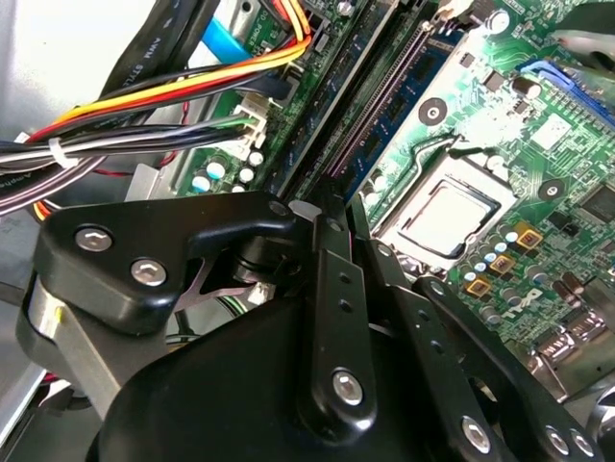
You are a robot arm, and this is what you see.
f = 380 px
Operator: Figure out the depth difference between point (284, 160) and the closer point (362, 302)
Robot: 7 centimeters
Operator: which one is more distant point (135, 208) or point (528, 189)
Robot: point (528, 189)
Operator: Which one's further back, point (316, 191) or point (272, 358)?
Robot: point (316, 191)
